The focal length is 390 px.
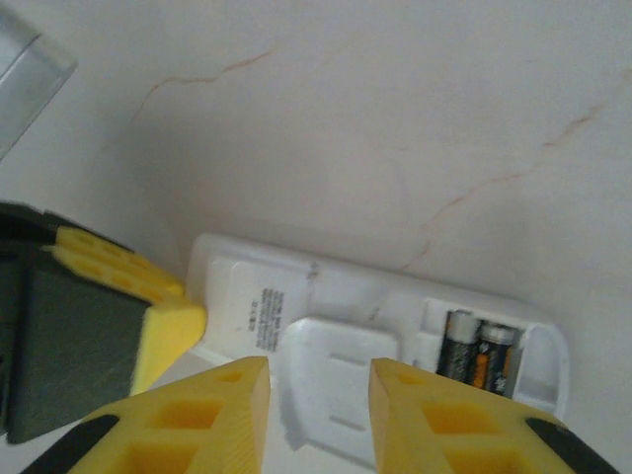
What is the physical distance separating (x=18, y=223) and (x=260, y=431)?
120mm

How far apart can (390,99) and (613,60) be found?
2.71 inches

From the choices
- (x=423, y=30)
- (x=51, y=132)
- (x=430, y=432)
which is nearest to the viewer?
(x=430, y=432)

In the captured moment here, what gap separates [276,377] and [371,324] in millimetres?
46

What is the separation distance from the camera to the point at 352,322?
13.6cm

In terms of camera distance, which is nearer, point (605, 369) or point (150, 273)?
point (605, 369)

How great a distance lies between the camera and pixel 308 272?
0.471 ft

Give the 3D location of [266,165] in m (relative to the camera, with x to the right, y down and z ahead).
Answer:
(-0.021, -0.031, 0.170)

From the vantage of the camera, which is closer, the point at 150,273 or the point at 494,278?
the point at 494,278

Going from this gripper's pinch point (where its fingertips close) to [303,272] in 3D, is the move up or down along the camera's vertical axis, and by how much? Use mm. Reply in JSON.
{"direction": "up", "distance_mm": 21}

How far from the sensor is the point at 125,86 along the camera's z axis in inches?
8.22

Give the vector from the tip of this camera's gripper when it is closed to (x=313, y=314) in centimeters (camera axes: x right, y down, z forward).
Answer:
(-0.2, -0.5, 4.9)

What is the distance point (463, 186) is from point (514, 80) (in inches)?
1.50

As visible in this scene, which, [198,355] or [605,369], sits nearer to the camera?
[605,369]

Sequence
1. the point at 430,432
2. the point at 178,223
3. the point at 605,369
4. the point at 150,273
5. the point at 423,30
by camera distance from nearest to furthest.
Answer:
the point at 430,432, the point at 605,369, the point at 423,30, the point at 150,273, the point at 178,223

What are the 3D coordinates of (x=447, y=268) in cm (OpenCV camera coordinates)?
(4.8, 1.1, 13.8)

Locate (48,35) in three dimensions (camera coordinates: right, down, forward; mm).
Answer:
(-164, -125, 238)

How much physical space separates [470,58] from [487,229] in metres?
0.060

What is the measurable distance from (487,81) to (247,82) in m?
0.100

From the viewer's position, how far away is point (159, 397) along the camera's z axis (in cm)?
7.0

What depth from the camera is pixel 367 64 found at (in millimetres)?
150

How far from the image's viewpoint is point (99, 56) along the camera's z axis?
21.8cm

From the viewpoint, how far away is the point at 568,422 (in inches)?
4.83

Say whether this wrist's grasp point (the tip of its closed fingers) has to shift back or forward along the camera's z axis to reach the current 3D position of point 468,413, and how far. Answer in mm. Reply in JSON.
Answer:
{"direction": "back", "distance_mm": 24}

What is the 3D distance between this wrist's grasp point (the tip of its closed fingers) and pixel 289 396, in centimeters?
6.0

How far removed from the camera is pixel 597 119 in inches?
4.67

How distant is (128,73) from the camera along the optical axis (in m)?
0.208
